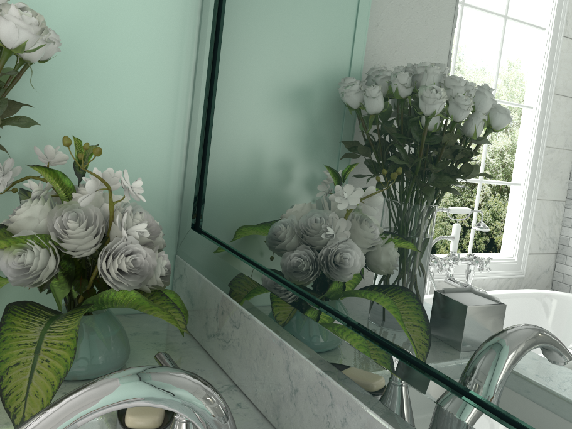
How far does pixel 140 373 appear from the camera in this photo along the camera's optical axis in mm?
522

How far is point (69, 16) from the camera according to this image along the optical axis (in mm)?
1065

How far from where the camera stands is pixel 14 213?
35.7 inches

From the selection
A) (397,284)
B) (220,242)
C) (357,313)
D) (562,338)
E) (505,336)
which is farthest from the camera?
(220,242)

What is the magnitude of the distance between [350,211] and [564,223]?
30 cm

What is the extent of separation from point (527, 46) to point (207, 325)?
0.79 m

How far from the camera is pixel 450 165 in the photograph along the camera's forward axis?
0.57 m

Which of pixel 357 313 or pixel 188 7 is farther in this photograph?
pixel 188 7

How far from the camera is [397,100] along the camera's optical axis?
638 millimetres

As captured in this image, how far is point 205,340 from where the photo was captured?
1.09 metres

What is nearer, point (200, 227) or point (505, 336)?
point (505, 336)

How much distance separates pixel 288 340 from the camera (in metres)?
0.82

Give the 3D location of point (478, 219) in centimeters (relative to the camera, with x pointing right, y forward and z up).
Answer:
(18, 53, 0)

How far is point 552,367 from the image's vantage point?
463 millimetres

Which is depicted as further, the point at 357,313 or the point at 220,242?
the point at 220,242

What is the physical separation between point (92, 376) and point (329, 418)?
417mm

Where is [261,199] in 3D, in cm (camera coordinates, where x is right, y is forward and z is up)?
(-4, 93, 3)

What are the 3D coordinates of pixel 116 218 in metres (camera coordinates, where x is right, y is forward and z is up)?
(-0.26, 0.87, -0.01)

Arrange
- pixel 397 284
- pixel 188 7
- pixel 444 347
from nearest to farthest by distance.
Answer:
pixel 444 347 → pixel 397 284 → pixel 188 7

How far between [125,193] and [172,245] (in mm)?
411

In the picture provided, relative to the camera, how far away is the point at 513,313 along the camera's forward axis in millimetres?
497

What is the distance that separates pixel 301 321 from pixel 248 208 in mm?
265

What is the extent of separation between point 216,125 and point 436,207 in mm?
634
